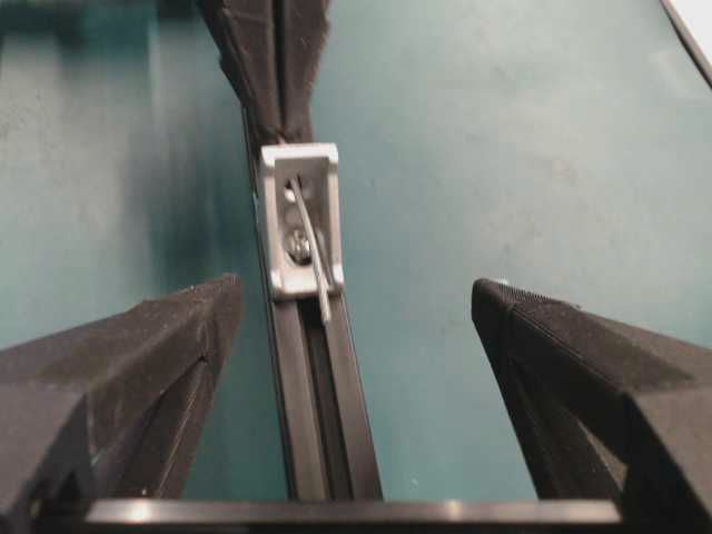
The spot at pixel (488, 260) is 0 inches above the table.
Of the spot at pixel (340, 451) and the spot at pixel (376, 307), the spot at pixel (340, 451) is higher.
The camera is 8 inches above the table.
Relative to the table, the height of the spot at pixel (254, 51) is 3 inches.
